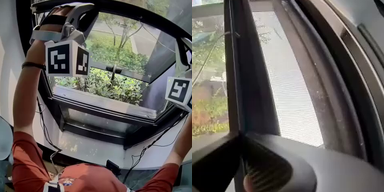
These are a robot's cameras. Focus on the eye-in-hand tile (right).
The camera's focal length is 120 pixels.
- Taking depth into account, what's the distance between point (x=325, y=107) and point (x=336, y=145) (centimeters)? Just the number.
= 9.7
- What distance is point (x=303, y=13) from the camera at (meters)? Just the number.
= 0.372
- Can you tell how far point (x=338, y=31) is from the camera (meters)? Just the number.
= 0.841
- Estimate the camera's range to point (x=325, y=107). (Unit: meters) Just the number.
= 0.335
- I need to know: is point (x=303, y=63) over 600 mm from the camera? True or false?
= False
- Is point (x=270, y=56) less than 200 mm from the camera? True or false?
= False
